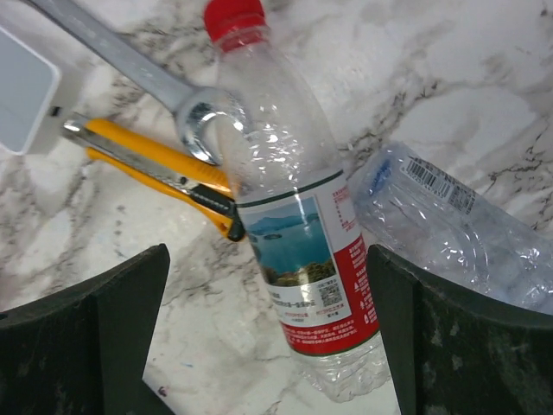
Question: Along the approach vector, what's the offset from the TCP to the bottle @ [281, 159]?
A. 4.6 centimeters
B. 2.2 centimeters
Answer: A

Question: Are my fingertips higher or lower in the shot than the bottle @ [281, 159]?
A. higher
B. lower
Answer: B

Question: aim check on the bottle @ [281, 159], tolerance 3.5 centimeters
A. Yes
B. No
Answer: A

